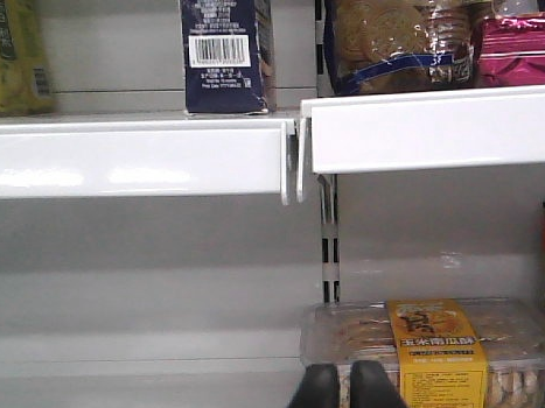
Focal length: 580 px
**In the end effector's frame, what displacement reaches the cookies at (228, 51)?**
left: 2.2 inches, up: 2.6 inches and forward: 8.7 inches

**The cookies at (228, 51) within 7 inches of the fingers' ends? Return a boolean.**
false

